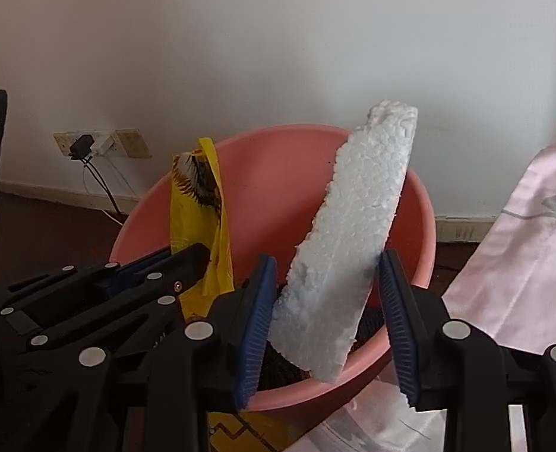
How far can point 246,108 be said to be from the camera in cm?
69.2

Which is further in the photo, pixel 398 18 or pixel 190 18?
pixel 190 18

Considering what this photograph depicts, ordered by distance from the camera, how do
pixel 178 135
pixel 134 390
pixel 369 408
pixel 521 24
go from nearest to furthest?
1. pixel 134 390
2. pixel 369 408
3. pixel 521 24
4. pixel 178 135

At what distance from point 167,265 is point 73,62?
85.5 cm

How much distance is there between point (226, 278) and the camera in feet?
0.651

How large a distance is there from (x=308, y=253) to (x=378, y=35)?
49.8 cm

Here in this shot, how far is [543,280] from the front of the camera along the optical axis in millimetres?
179

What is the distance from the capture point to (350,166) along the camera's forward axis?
4.95 inches

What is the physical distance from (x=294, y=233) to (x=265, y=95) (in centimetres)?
38.8

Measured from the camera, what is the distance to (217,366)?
79 millimetres

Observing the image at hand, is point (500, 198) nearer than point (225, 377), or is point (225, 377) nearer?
point (225, 377)

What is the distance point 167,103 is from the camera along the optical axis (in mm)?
755

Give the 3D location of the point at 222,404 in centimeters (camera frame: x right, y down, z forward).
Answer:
(-1.3, 4.0, 7.3)

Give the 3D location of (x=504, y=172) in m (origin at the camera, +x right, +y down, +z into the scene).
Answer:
(0.429, -0.091, 0.597)

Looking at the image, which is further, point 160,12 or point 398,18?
point 160,12

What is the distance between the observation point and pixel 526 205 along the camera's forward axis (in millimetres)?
216

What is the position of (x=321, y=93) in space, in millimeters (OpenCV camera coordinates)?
(75, -233, 611)

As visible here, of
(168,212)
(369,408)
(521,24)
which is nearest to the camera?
(369,408)

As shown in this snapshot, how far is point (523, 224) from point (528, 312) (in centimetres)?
6.8

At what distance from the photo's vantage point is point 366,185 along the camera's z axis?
123 millimetres

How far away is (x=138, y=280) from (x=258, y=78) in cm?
55.3

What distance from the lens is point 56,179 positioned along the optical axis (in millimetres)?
1260

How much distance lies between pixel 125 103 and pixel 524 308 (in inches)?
34.54
